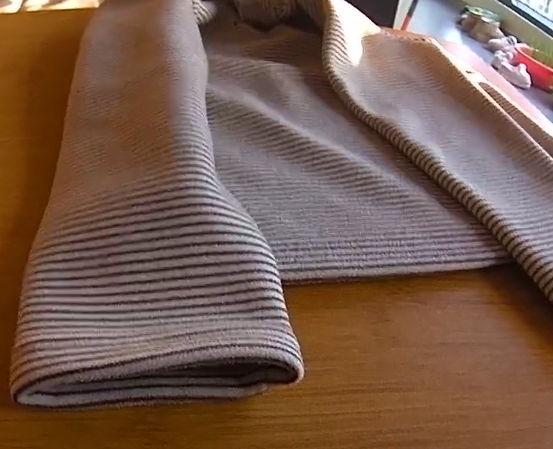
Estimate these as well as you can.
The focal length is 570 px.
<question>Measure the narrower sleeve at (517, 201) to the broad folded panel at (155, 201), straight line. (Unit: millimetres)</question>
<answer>It's about 197 mm.</answer>
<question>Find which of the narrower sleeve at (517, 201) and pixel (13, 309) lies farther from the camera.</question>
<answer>Looks like the narrower sleeve at (517, 201).</answer>
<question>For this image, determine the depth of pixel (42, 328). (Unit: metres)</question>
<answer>Roughly 0.165 m.</answer>
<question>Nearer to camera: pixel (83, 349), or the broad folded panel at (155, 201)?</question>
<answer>Going with pixel (83, 349).</answer>
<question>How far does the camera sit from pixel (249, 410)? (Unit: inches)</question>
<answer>It's 6.9 in away.</answer>
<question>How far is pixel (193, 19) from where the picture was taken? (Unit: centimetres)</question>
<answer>About 35.2 cm from the camera.</answer>
